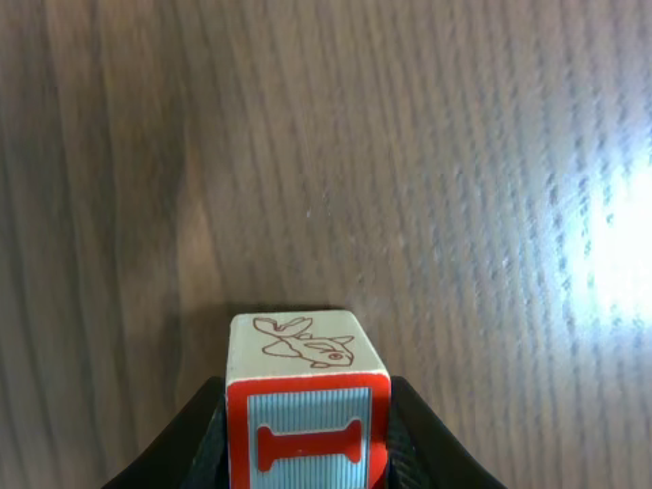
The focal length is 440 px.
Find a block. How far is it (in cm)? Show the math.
Location: (306, 371)
Endpoints: (227, 400), (389, 400)
Apparent size = 389 - 227 = 162 px
Physical size ≈ 2.8 cm
Distance from the camera = focal length * physical size / apparent size = 440 * 2.8 / 162 = 7.6 cm
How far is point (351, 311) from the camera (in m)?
0.110
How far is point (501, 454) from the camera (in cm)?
10.9
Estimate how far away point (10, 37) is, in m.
0.117
